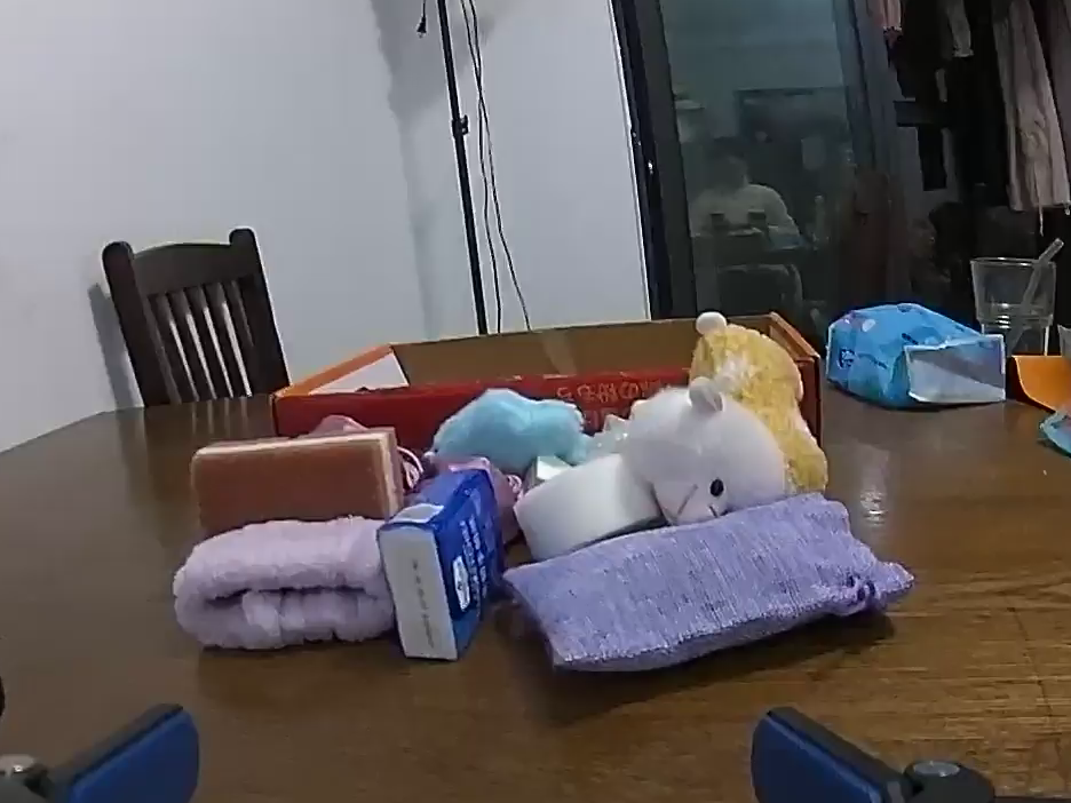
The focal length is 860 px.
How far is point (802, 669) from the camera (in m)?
0.278
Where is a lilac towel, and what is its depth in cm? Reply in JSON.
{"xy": [650, 598], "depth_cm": 28.5}
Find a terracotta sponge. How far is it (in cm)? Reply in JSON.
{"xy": [339, 475], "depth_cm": 37.7}
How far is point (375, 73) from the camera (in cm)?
193.5
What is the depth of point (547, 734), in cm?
26.5
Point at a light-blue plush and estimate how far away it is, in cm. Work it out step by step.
Pixel: (505, 428)
Endpoints: (448, 419), (588, 445)
Size in the image = sqrt((588 - 448)^2 + (445 - 419)^2) = 142 px
Physical size ≈ 7.3 cm
Distance = focal length * physical size / size in the image = 860 * 7.3 / 142 = 44.2 cm
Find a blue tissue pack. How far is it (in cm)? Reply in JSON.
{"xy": [441, 547], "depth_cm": 31.0}
